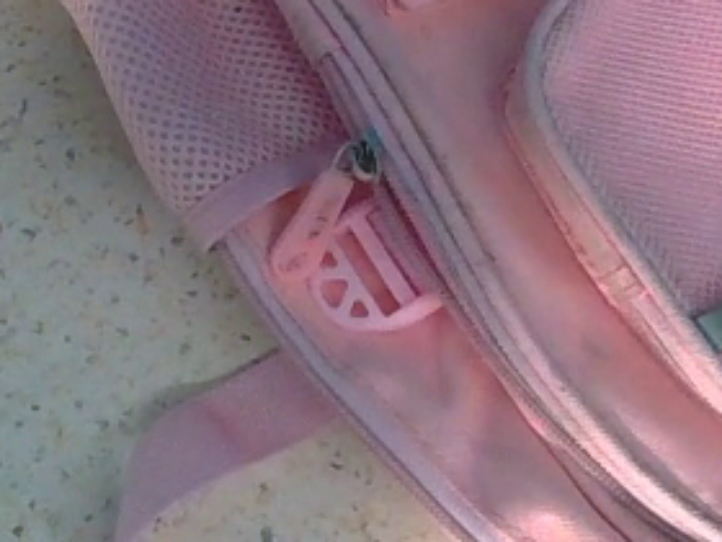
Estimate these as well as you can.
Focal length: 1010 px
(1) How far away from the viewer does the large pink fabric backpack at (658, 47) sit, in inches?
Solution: 9.8
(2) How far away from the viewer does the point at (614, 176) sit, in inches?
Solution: 9.3
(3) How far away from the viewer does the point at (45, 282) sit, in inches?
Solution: 10.9
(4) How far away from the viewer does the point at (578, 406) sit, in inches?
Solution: 9.3
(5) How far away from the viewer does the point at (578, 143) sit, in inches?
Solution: 9.4
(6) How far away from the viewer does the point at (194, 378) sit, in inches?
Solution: 11.1
